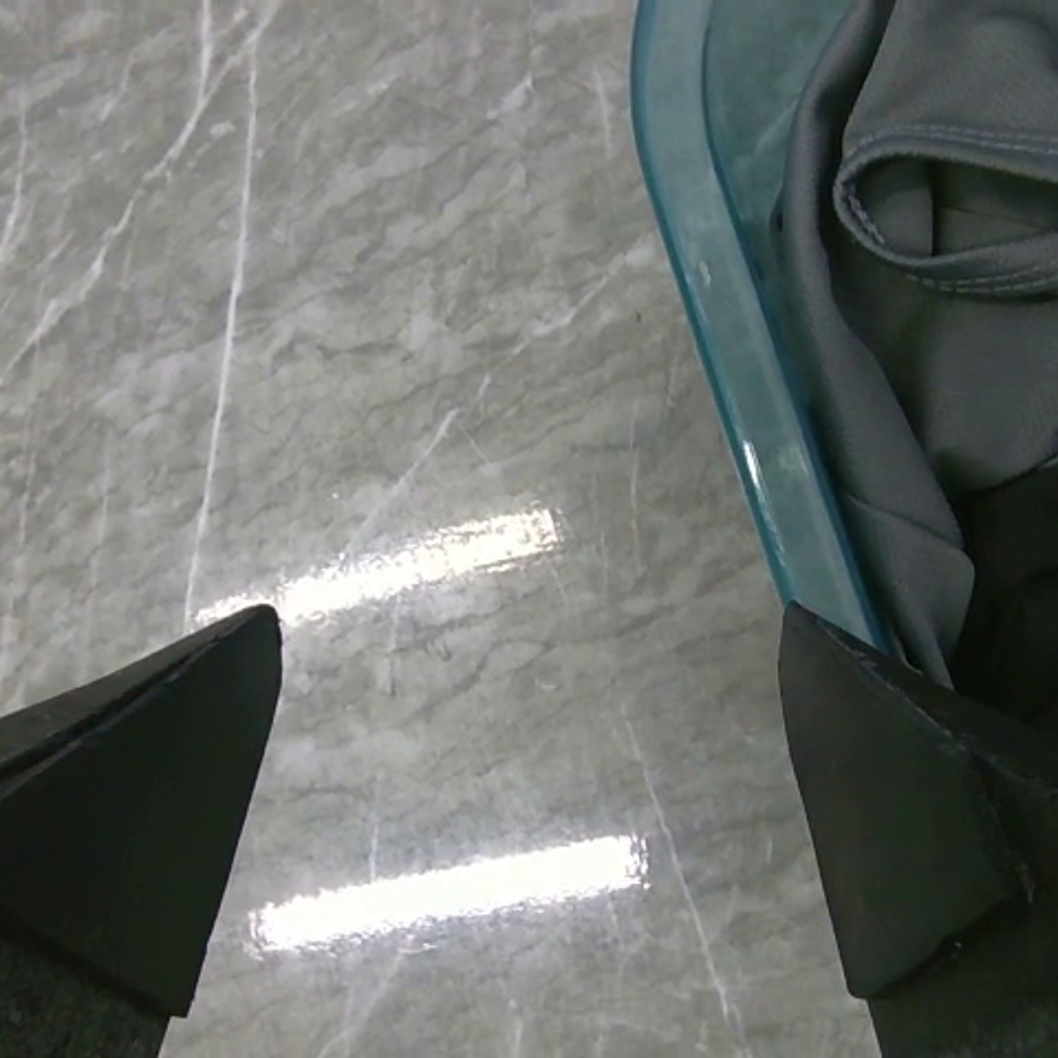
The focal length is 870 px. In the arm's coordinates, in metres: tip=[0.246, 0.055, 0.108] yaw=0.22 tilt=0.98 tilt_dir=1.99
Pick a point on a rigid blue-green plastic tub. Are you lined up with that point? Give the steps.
Rigid blue-green plastic tub: pixel (706, 45)
Where the gripper would land if lowered vertically: (641, 616)
Gap right in the picture ≈ 0.030 m
Gap up in the picture ≈ 0.115 m
Picture right, in the arm's axes = (cos(yaw), sin(yaw)) = (cos(0.22), sin(0.22)) = (0.976, 0.218)
Picture up, in the arm's axes = (-sin(yaw), cos(yaw)) = (-0.218, 0.976)
Move = gap right * picture right + gap up * picture up = 0.030 * (0.976, 0.218) + 0.115 * (-0.218, 0.976) = (0.004, 0.119) m
Target = tip + move = (0.246, 0.055) + (0.004, 0.119) = (0.250, 0.174) m
Length of the move = sqrt(0.004^2 + 0.119^2) = 0.119 m
Lined up (within 0.02 m)? 0.119 >= 0.02, so no
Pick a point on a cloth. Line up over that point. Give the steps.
Cloth: pixel (1015, 186)
Where the gripper would land if lowered vertically: (641, 616)
Gap right in the picture ≈ 0.089 m
Gap up in the picture ≈ 0.089 m
Picture right, in the arm's axes = (cos(yaw), sin(yaw)) = (cos(0.22), sin(0.22)) = (0.976, 0.218)
Picture up, in the arm's axes = (-sin(yaw), cos(yaw)) = (-0.218, 0.976)
Move = gap right * picture right + gap up * picture up = 0.089 * (0.976, 0.218) + 0.089 * (-0.218, 0.976) = (0.067, 0.106) m
Target = tip + move = (0.246, 0.055) + (0.067, 0.106) = (0.313, 0.161) m
Length of the move = sqrt(0.067^2 + 0.106^2) = 0.125 m
Already lined up (within 0.02 m)? 0.125 >= 0.02, so no
